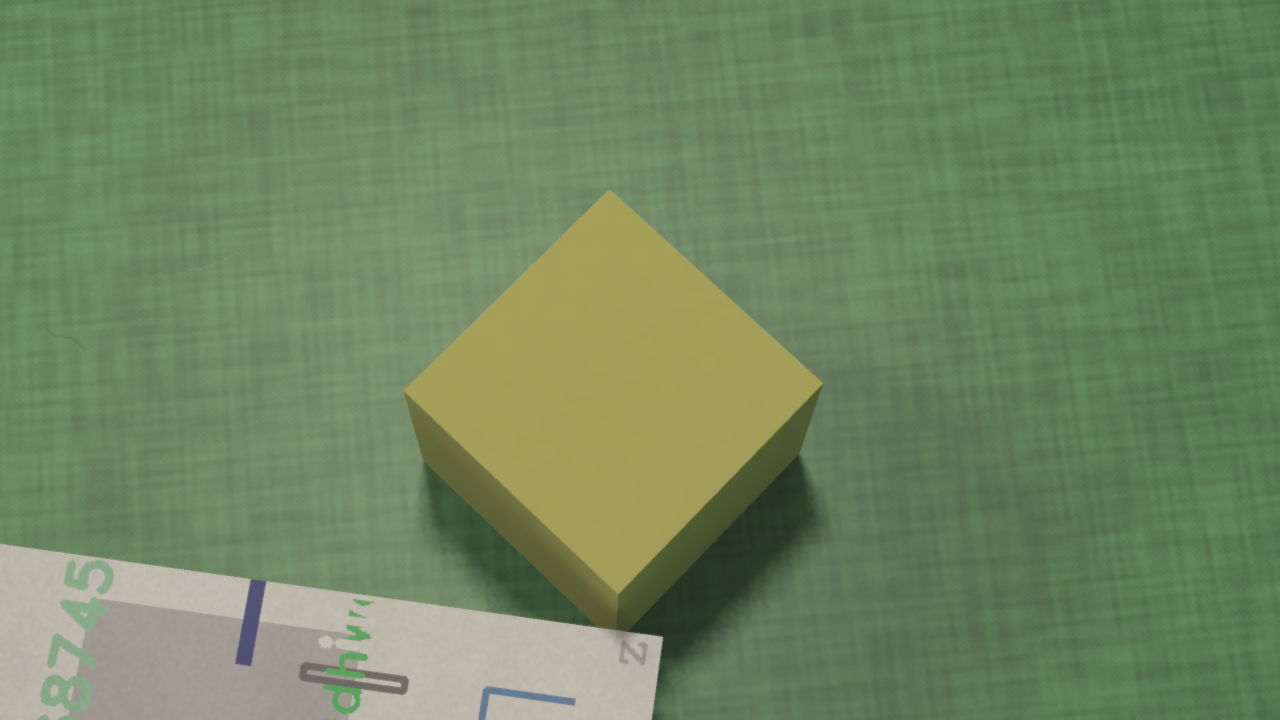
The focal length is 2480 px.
1. How far back from the lens is the block at (612,414)? Measure in centimetres. Leave out the unit.
35.5
2. Camera-to-spot at pixel (684,434) range? Measure in centimetres. Leave out the unit.
35.4
3. Next, the distance between the spot at pixel (607,488) and the block at (612,414). Measure in centimetres. Leave out the unit.
1.1
4. what is distance of the spot at pixel (563,612) to the camera
Measure in centimetres. Leave out the unit.
39.0
5. Depth to the spot at pixel (1001,428), please. Measure in centimetres. Leave out the unit.
40.0
6. Checking: how far is the spot at pixel (638,297) from the spot at pixel (658,272)? Measure in centimetres. Leave out the unit.
0.5
7. Depth estimate for the spot at pixel (658,272), please. Measure in centimetres. Leave out the unit.
36.1
8. What is the distance between the camera and the spot at pixel (996,385)? Measure in centimetres. Leave out the unit.
40.2
